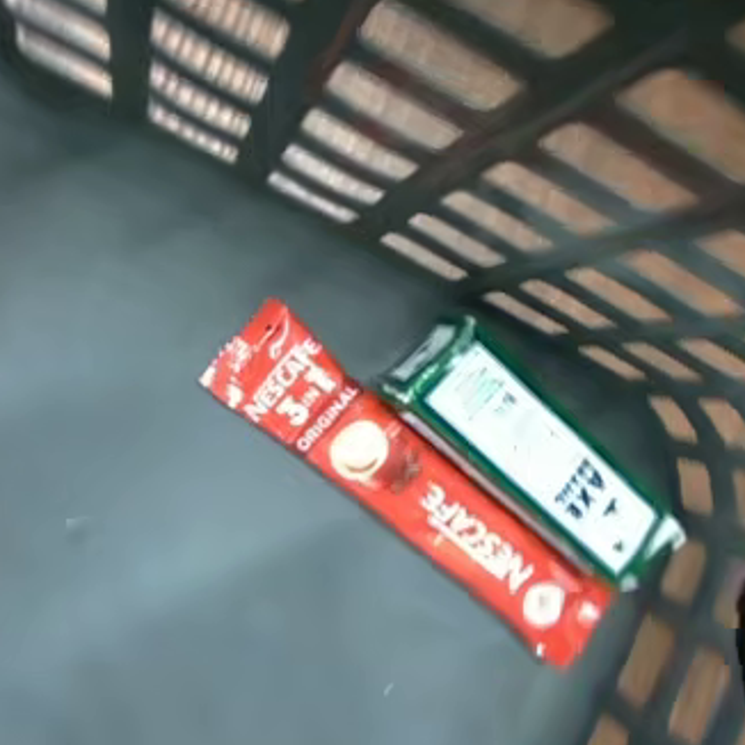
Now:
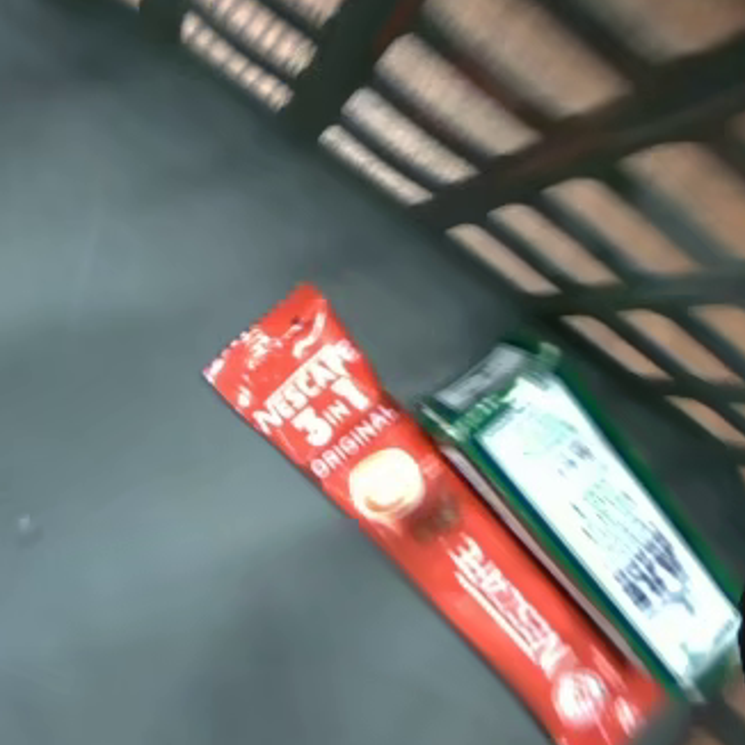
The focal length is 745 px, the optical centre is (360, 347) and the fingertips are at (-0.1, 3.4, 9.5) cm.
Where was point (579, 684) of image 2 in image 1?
[541, 593]
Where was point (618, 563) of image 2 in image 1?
[556, 487]
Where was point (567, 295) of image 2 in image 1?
[477, 277]
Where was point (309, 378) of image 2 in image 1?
[285, 372]
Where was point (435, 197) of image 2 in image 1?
[360, 216]
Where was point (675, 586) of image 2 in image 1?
[604, 499]
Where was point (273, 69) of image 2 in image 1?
[219, 131]
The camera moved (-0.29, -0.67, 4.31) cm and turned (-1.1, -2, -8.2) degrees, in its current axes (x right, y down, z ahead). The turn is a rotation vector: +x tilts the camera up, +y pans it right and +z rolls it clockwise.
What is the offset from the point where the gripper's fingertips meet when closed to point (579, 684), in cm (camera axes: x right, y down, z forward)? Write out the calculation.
Match in image 1: (541, 593)
Lens distortion: small
Corrected for the turn = (541, 593) rotated by (1.1, 2, 8.2) degrees = (531, 604)
Shift in y = 604 - 684 = -80 px
Pixels from centre = 604 - 347 = 257 px
Depth = (focal length × move down - pixels from centre × move ahead) / shift = (745 × (-0.67) - 257 × 4.31) / (-80) = (-499.15 - 1107.67) / (-80) = -1606.82 / (-80) = 20.1 cm
Right of the camera = (x - centre x) × depth / focal length = (579 - 360) × 20.1 / 745 = 5.9 cm
Down from the camera = (y - centre y) × depth / focal length = (684 - 347) × 20.1 / 745 = 9.1 cm
From the fingertips = (right, down, depth) - fingertips = (5.9, 9.1, 20.1) - (-0.1, 3.4, 9.5) = (6.0, 5.7, 10.6) cm
Would the fingertips close on that exact spot? no
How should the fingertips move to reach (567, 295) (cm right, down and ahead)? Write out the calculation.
Match in image 1: (477, 277)
Lens distortion: small
Corrected for the turn = (477, 277) rotated by (1.1, 2, 8.2) degrees = (514, 282)
Shift in x = 514 - 567 = -53 px
Pixels from centre = 514 - 360 = 154 px
Depth = (focal length × move right - pixels from centre × move ahead) / shift = (745 × (-0.29) - 154 × 4.31) / (-53) = (-216.05 - 663.74) / (-53) = -879.79 / (-53) = 16.6 cm
Right of the camera = (x - centre x) × depth / focal length = (567 - 360) × 16.6 / 745 = 4.6 cm
Down from the camera = (y - centre y) × depth / focal length = (295 - 347) × 16.6 / 745 = -1.2 cm
From the fingertips = (right, down, depth) - fingertips = (4.6, -1.2, 16.6) - (-0.1, 3.4, 9.5) = (4.7, -4.6, 7.1) cm
Would the fingertips close on that exact spot? no
